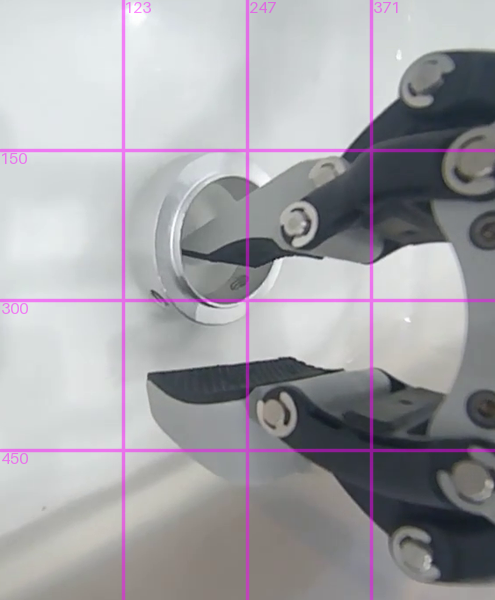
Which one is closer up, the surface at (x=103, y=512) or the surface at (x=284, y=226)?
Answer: The closer one is the surface at (x=284, y=226).
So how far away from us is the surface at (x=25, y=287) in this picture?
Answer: Close to 3.9 inches.
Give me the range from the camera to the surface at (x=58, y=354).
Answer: About 4.2 inches.
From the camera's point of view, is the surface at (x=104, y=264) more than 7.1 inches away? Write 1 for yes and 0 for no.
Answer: 0
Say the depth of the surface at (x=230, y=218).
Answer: It's 4.4 inches away.
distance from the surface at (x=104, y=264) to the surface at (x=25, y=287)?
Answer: Somewhere around 0.9 inches.
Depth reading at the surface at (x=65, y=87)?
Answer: Looks like 3.9 inches.
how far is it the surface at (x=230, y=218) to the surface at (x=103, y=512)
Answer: Straight line: 3.8 inches.
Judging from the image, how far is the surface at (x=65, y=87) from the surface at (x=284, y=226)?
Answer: Straight line: 2.5 inches.
